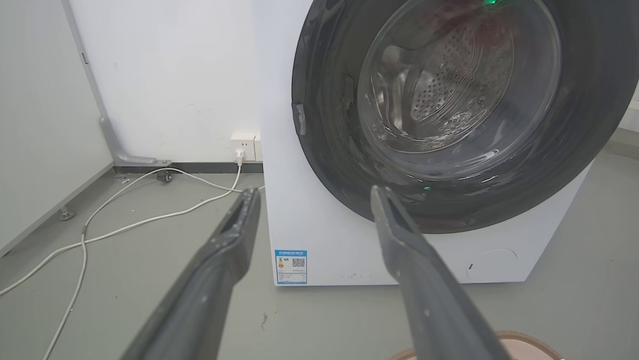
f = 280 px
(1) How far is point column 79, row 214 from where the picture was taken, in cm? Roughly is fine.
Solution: ~101 centimetres
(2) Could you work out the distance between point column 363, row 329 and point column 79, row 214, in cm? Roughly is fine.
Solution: ~106 centimetres
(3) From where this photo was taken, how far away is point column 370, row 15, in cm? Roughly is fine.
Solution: ~37 centimetres
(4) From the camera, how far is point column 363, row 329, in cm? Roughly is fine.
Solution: ~63 centimetres
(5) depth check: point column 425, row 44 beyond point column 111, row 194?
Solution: No
